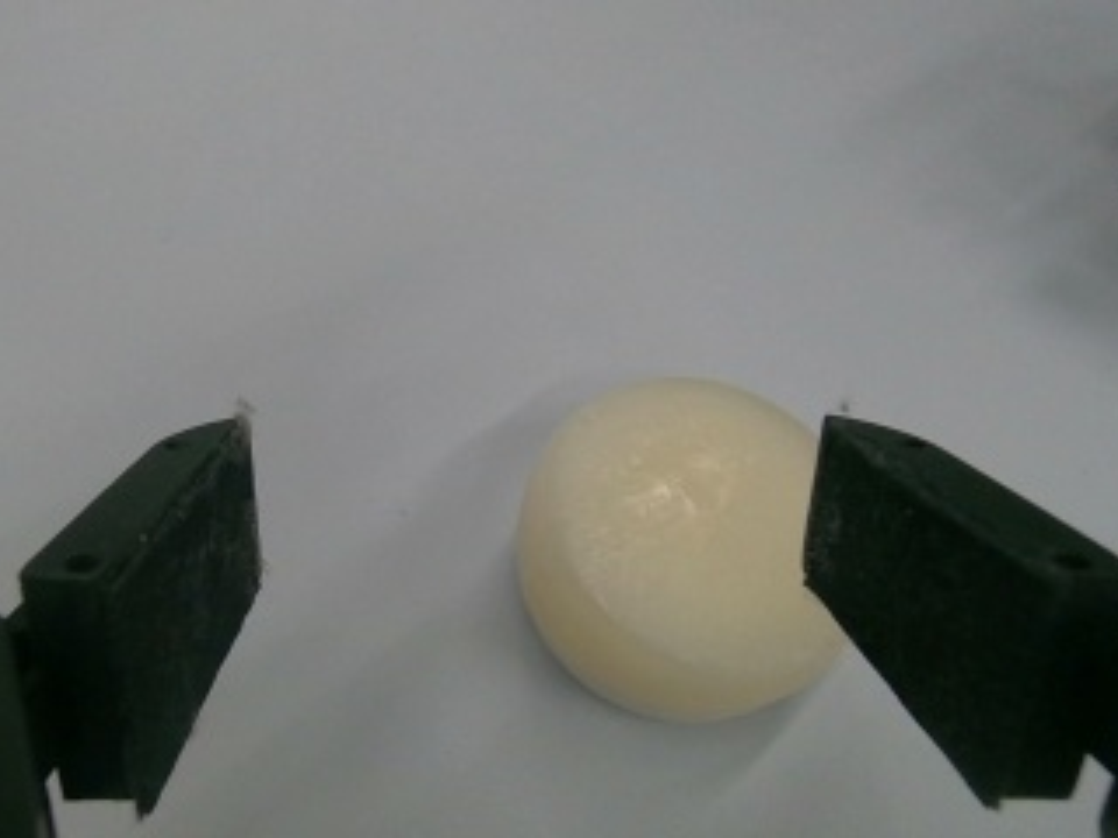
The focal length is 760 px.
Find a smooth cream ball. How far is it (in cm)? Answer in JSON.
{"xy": [683, 619], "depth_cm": 12.7}
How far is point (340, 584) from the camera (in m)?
0.16
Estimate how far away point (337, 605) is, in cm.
16.2
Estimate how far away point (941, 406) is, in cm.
19.8
